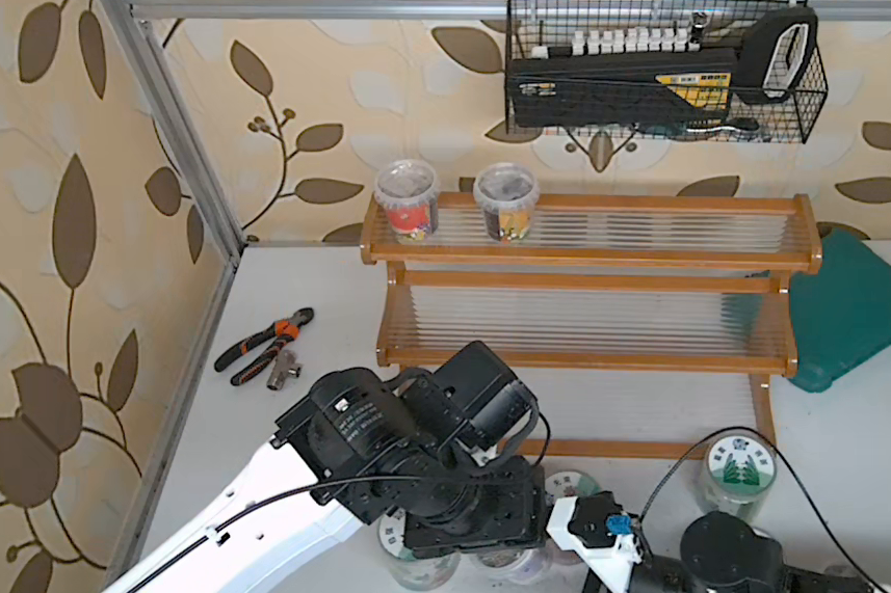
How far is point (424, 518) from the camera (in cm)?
53.6
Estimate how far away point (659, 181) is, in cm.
115.8
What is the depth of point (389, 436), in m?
0.436
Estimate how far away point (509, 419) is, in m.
0.525
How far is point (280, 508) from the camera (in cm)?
42.4
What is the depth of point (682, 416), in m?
1.039
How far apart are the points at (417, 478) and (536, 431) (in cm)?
10.3
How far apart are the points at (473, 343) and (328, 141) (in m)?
0.707
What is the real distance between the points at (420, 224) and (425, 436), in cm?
41.4
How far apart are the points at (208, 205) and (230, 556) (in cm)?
90.8
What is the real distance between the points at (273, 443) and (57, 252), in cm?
56.3
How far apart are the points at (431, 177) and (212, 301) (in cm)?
59.9
